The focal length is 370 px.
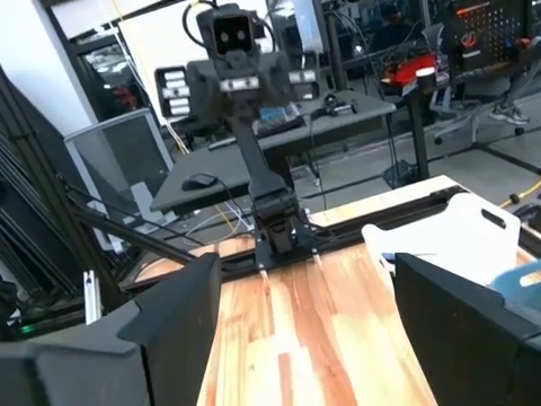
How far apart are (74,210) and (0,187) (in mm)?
301

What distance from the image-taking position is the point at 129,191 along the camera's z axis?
6.600 feet

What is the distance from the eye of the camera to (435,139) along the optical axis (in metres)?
3.257

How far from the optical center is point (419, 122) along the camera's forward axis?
2524 millimetres

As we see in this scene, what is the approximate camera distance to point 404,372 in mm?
433

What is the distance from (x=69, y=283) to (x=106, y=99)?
1.761 meters

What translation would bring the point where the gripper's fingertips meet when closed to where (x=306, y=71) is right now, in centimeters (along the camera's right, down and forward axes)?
(2.9, -17.0, 31.3)

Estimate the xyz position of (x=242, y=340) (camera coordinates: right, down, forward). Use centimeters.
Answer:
(-4.2, 21.2, 56.7)

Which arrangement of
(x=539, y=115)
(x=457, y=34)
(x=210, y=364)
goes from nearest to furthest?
(x=210, y=364), (x=457, y=34), (x=539, y=115)

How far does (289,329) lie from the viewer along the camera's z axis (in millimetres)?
558

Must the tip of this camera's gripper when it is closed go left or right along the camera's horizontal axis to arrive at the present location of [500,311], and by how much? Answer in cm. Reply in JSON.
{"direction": "right", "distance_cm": 3.1}

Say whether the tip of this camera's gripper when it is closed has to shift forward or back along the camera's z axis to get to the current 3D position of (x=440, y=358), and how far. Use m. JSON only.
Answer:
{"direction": "back", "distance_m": 0.029}

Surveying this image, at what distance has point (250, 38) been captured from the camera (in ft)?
1.382

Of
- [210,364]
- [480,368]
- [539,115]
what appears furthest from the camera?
[539,115]

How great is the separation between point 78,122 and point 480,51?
314.6cm

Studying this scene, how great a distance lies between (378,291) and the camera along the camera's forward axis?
1.883 feet

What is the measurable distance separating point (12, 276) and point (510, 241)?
326.1cm

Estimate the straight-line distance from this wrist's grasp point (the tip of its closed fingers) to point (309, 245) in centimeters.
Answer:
62.1

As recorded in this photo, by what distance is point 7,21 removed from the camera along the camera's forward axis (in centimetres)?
288.3

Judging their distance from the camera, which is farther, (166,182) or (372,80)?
(372,80)

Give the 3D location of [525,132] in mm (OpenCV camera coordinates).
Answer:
(2111, -583, 2961)

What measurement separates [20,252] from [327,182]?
8.014 feet

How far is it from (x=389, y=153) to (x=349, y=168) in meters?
0.421

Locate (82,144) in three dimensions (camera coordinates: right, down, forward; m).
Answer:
(-0.948, -0.294, 1.855)

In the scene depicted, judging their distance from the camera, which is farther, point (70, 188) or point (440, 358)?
point (70, 188)

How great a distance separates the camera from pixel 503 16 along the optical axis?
6.349ft

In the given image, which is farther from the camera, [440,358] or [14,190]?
[14,190]
